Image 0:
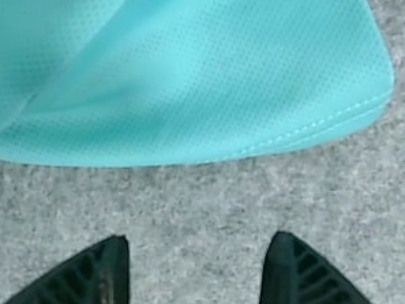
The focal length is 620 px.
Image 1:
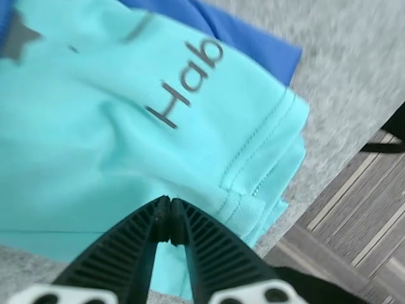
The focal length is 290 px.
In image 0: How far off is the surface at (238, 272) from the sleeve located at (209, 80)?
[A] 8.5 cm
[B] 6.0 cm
B
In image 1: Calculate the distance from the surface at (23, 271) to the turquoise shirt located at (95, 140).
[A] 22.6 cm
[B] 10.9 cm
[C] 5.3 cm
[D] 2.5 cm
B
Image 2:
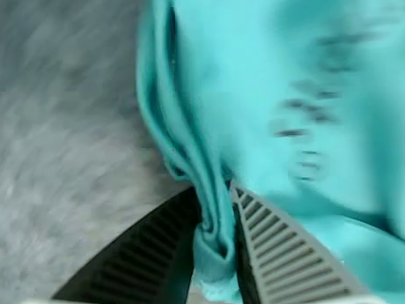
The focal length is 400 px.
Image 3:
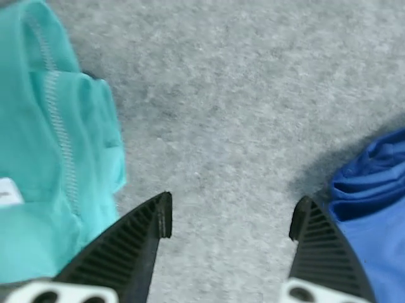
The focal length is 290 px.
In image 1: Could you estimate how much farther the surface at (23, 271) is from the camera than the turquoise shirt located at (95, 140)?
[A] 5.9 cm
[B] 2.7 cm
B
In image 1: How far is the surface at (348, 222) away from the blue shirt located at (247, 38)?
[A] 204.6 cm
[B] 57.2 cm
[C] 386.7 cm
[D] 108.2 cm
D
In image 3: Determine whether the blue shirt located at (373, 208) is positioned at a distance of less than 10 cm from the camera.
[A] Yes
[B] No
B
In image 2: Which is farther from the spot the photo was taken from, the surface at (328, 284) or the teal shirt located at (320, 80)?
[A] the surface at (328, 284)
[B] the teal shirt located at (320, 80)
B
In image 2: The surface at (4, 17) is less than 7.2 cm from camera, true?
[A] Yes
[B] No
B
